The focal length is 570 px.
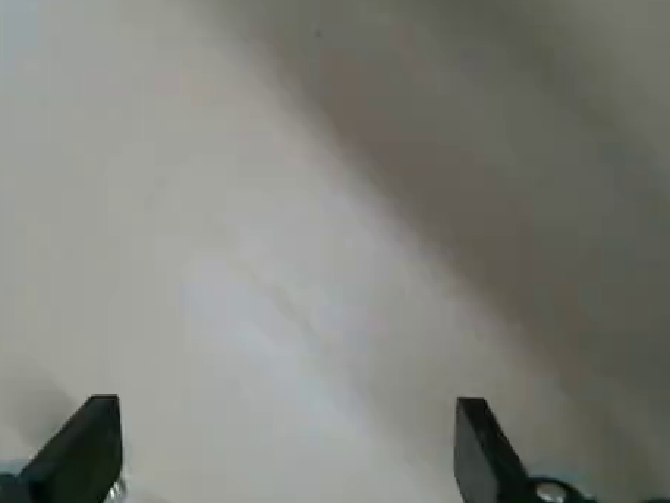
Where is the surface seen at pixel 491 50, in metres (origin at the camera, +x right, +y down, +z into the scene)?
(0.128, -0.165, 0.460)

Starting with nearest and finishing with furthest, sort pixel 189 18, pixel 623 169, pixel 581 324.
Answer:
pixel 189 18
pixel 623 169
pixel 581 324

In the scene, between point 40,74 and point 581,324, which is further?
point 581,324

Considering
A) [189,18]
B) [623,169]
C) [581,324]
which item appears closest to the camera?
[189,18]

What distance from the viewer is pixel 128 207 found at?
1.569ft

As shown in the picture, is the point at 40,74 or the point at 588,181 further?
the point at 588,181

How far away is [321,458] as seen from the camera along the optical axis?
1.783 ft

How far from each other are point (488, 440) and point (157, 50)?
424mm

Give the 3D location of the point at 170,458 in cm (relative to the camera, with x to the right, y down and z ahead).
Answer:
(-15.4, 19.3, 53.7)

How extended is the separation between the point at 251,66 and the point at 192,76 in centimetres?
4.9

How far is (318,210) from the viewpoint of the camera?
0.486m

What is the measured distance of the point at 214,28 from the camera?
0.446 m

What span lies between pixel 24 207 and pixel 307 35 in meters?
0.279

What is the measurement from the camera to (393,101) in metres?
0.466

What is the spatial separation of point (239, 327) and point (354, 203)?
0.150m

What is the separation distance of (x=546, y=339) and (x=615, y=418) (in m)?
0.108

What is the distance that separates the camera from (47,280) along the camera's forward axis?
491 millimetres

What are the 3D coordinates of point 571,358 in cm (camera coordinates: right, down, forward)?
(21.6, 9.7, 52.9)

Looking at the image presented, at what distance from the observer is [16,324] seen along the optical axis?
49.9cm

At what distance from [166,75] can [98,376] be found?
274 mm

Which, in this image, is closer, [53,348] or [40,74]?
[40,74]

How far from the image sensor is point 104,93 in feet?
1.491

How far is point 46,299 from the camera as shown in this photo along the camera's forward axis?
0.495 metres
